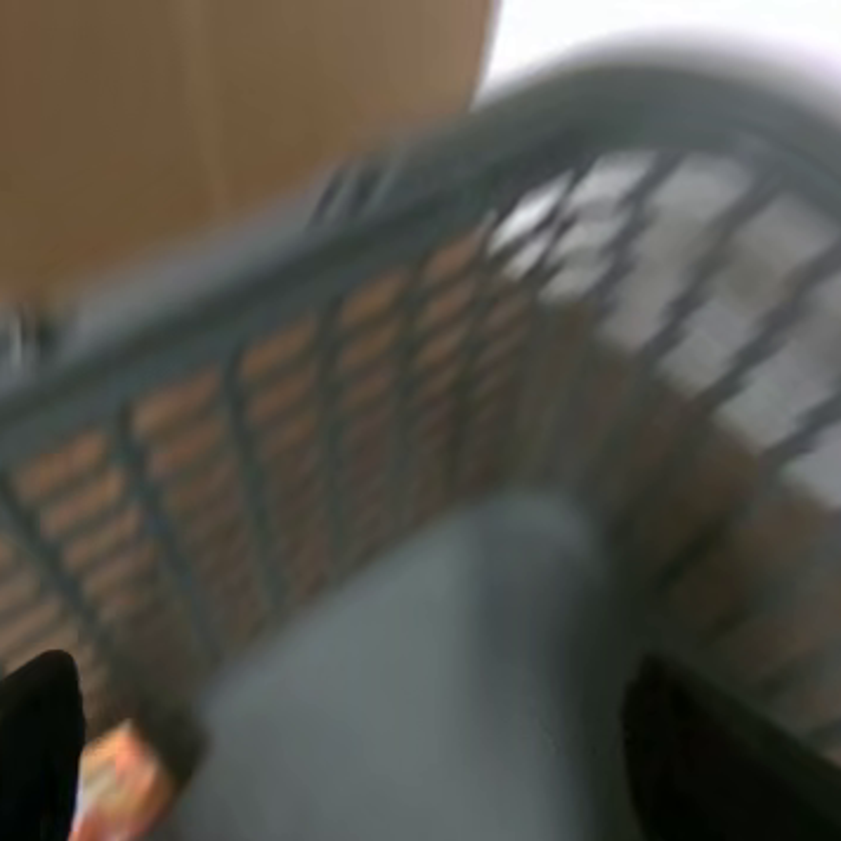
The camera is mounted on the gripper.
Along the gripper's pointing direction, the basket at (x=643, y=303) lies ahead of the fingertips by 248 millimeters.
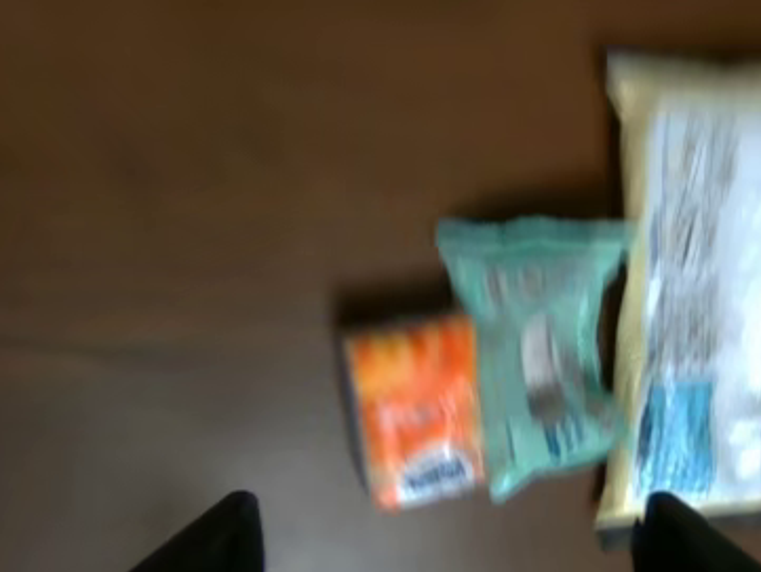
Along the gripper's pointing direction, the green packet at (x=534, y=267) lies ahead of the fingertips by 191 millimeters.
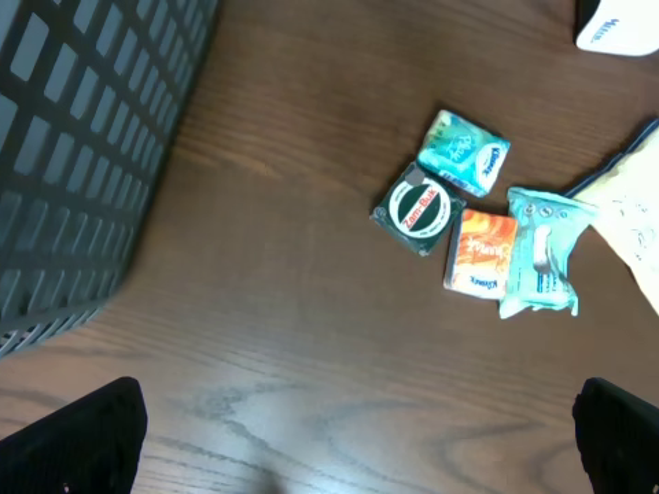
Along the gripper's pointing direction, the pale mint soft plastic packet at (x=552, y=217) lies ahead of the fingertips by 302 millimeters.
